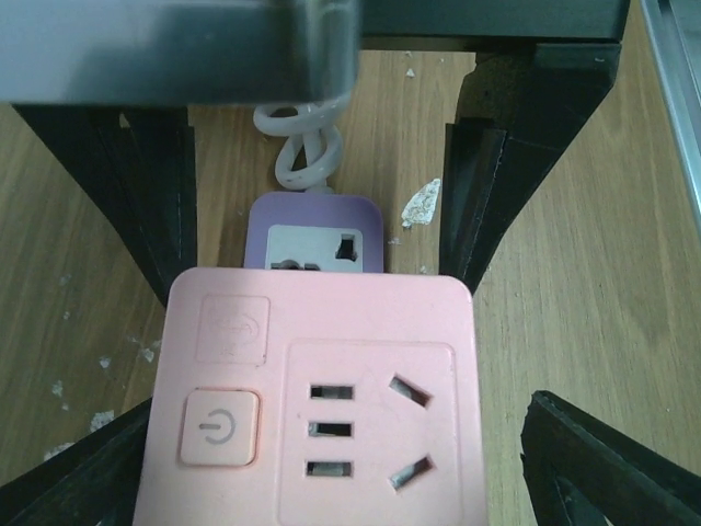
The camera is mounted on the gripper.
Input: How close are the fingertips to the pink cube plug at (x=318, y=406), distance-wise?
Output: about 2.3 centimetres
